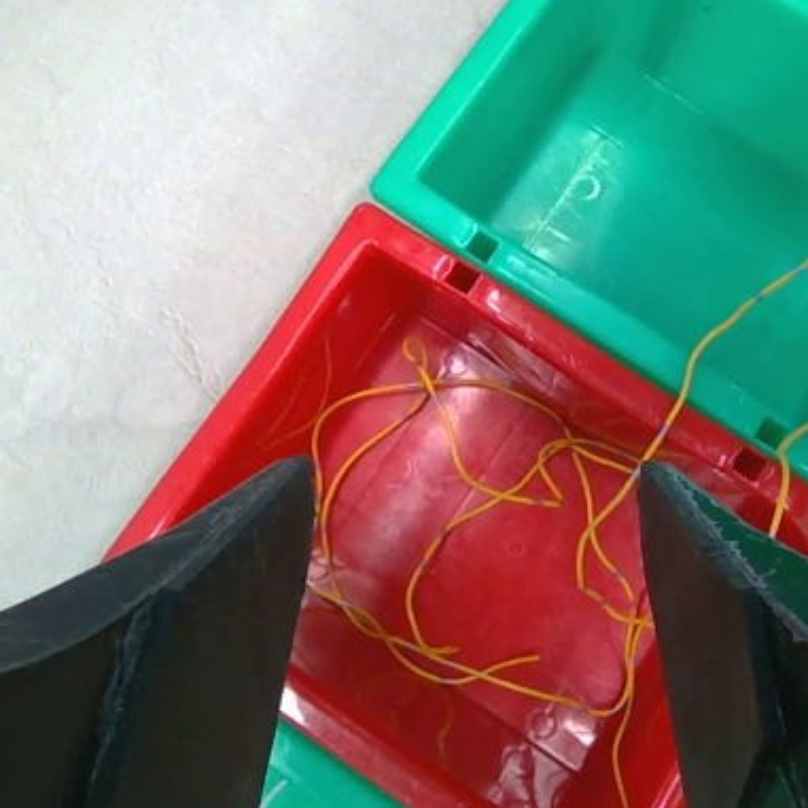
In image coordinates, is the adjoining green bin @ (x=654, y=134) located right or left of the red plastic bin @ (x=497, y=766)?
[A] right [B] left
A
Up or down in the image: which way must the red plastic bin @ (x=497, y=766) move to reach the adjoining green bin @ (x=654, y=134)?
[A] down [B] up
B
